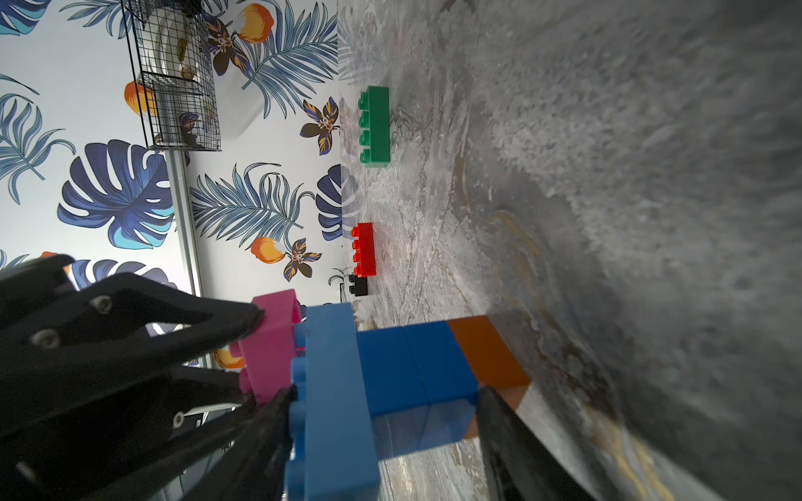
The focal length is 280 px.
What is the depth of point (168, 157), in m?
0.64
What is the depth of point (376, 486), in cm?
7.1
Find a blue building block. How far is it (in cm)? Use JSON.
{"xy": [341, 465], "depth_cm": 7.3}
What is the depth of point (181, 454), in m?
0.12
